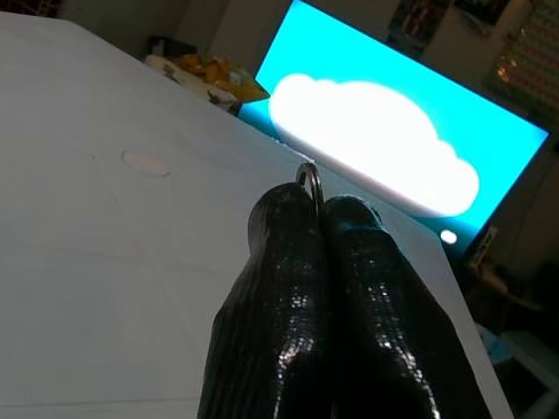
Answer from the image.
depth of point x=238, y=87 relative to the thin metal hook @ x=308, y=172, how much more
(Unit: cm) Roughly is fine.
136 cm.
